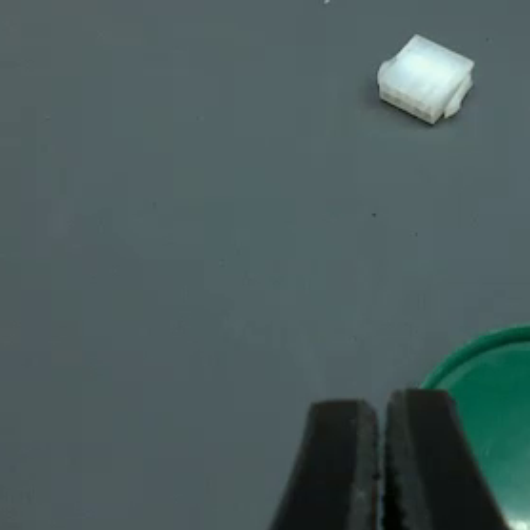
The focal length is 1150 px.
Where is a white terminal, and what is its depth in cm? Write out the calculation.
Position in the image: (426, 81)
Edge pixels: (389, 60), (462, 98)
Apparent span = √((462 − 389)² + (98 − 60)²) = 82 px
True span ≈ 2.8 cm
Distance from the camera = focal length × true span / apparent span = 1150 × 2.8 / 82 = 39.3 cm
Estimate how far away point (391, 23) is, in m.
0.42
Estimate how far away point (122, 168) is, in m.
0.39
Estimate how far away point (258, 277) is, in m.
0.36
